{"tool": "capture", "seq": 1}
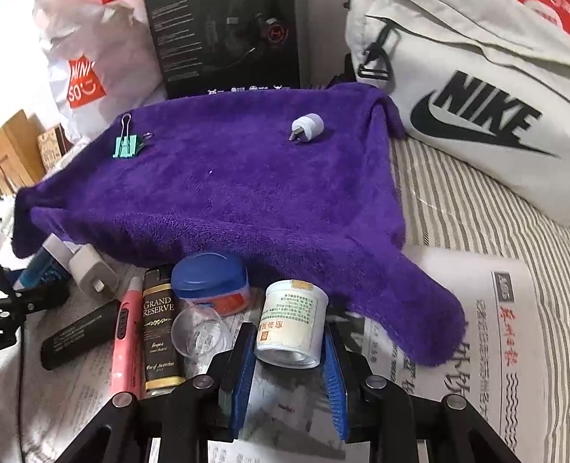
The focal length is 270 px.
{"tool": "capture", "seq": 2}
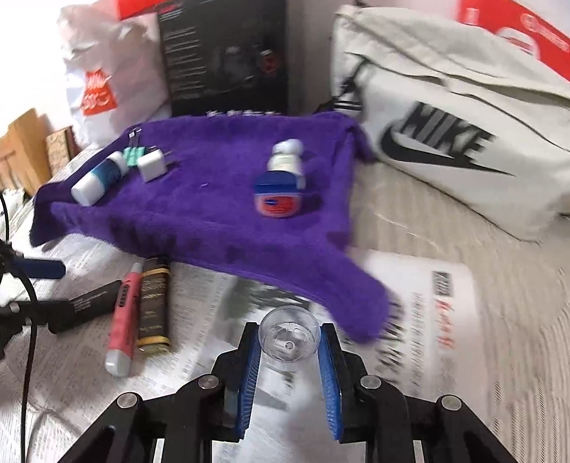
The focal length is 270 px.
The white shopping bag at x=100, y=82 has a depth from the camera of 30.1cm.
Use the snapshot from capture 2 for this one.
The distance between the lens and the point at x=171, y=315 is 16.4cm.
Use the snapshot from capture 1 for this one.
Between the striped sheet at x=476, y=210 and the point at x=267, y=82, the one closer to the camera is the striped sheet at x=476, y=210.
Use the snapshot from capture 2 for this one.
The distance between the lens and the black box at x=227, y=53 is 32.5cm.
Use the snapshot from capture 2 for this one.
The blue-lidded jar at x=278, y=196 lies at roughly 20.6cm from the camera.
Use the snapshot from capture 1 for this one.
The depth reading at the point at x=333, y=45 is 34.1cm.
